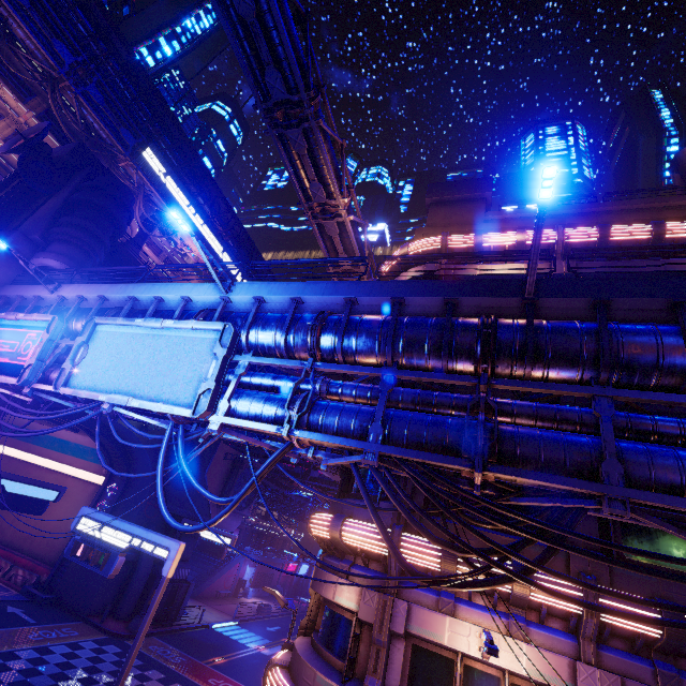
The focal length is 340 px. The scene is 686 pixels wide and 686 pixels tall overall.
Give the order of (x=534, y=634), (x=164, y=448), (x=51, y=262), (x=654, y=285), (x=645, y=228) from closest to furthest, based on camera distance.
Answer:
(x=654, y=285), (x=534, y=634), (x=164, y=448), (x=645, y=228), (x=51, y=262)

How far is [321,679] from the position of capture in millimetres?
9758

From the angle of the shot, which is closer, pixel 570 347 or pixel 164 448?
pixel 570 347

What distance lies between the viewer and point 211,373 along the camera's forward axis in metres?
10.5

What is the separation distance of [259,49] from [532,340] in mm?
14697

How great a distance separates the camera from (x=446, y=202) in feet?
73.9

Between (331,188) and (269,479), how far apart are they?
28.9 metres

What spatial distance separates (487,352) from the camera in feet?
29.0

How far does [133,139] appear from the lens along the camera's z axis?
131ft

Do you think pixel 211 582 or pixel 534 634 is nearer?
pixel 534 634

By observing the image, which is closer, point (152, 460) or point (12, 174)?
point (12, 174)

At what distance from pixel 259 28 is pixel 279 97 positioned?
2215 millimetres

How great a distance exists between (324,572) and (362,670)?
277cm

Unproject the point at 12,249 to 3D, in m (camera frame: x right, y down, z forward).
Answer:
(-14.66, -4.16, 15.20)

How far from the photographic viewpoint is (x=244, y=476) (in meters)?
30.8

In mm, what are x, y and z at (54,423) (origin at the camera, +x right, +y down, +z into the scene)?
(-22581, 6326, 26812)

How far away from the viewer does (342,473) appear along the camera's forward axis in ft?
53.8

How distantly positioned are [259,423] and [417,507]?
15.9 ft

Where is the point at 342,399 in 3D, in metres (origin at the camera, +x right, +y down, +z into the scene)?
(-0.02, 1.81, 11.05)

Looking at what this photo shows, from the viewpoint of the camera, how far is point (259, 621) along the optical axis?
120 feet

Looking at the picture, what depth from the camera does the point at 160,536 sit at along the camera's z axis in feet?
39.5

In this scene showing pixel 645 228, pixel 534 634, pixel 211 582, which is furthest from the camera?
pixel 211 582

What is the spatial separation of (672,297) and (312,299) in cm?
921
